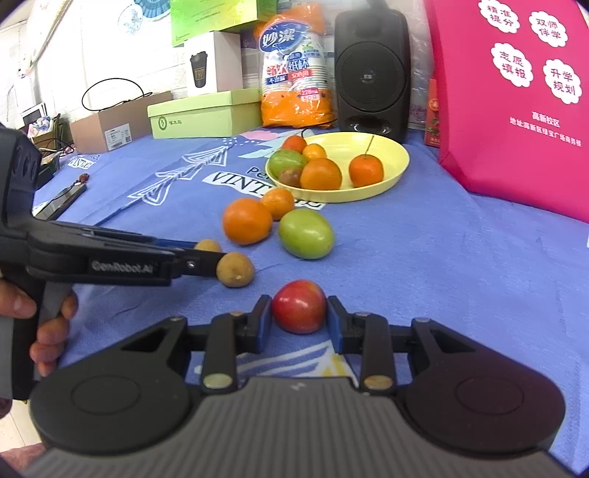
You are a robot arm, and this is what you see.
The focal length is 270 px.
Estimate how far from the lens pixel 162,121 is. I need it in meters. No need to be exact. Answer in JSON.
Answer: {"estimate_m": 0.56}
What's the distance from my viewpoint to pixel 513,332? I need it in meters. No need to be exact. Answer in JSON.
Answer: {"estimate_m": 0.13}
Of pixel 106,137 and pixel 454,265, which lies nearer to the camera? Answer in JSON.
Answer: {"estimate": "pixel 454,265"}
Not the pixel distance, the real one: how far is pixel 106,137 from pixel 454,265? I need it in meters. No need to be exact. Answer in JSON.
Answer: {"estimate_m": 0.79}
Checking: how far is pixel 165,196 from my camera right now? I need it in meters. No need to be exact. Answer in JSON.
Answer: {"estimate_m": 0.33}
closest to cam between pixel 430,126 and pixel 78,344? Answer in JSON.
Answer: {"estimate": "pixel 78,344"}
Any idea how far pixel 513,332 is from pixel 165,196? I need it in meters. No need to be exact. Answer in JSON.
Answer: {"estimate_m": 0.39}
